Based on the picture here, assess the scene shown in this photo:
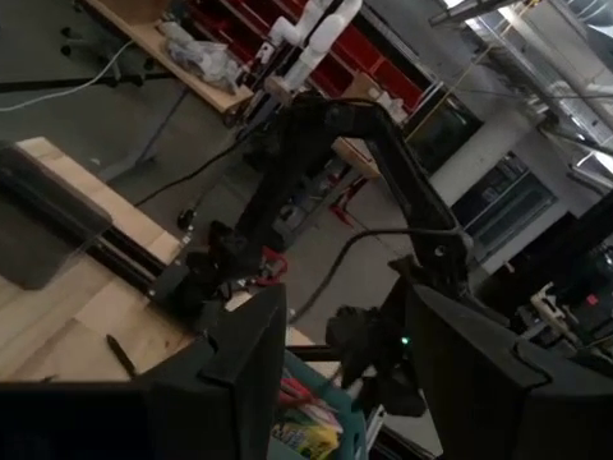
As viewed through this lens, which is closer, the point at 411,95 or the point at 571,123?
the point at 411,95

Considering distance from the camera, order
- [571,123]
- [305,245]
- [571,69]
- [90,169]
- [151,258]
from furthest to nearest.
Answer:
[571,123]
[571,69]
[305,245]
[90,169]
[151,258]

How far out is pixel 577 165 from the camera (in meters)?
4.711

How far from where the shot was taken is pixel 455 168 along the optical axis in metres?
4.959

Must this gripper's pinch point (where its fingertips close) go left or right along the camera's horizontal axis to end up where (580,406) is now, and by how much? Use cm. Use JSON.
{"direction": "right", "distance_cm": 2.0}

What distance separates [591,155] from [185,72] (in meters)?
4.677

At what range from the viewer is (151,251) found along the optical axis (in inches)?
29.75

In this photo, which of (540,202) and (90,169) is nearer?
(90,169)

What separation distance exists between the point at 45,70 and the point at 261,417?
332.6 cm

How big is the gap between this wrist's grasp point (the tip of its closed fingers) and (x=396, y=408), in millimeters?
420

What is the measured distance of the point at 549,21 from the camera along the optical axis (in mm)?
3903

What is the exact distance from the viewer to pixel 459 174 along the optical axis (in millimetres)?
4975

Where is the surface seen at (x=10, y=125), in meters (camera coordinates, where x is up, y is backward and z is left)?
(0.534, -2.129, 1.515)

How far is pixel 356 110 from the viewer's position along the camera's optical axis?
0.536 m

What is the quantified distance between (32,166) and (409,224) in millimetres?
556

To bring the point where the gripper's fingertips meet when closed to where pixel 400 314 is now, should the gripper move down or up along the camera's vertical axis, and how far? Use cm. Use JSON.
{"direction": "down", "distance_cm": 8.3}

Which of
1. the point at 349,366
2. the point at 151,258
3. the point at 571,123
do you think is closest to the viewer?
the point at 349,366

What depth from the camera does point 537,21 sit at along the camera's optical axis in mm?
3915

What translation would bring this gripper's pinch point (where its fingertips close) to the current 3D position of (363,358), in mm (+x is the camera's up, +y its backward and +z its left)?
(-139, -399, -59)

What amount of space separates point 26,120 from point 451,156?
4240mm

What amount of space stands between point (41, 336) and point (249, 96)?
6.779ft

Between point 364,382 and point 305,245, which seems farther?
point 305,245

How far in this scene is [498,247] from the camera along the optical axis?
484.1 cm

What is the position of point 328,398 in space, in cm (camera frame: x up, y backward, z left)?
(-27.8, -68.1, -3.7)

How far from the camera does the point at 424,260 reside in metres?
0.480

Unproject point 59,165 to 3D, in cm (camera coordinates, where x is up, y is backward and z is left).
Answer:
(11.8, -75.9, 45.1)

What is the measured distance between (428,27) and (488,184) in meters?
1.916
